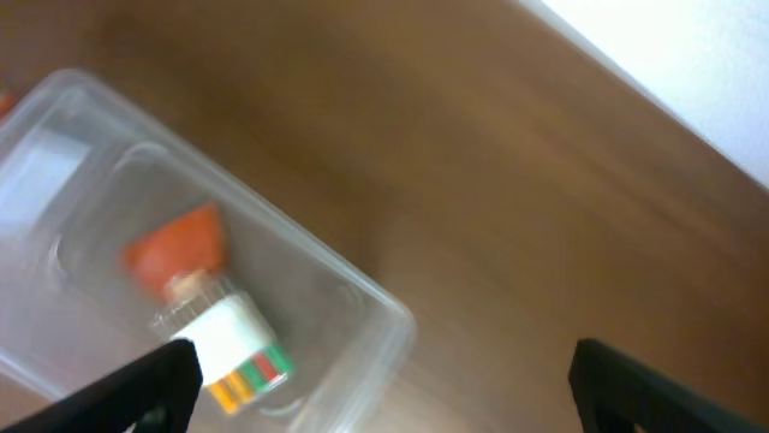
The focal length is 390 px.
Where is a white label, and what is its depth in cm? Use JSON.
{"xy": [228, 332], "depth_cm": 32.4}
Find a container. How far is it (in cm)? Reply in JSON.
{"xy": [102, 176], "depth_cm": 35.8}
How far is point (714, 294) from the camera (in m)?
0.446
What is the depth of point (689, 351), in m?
0.439
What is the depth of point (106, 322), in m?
0.355
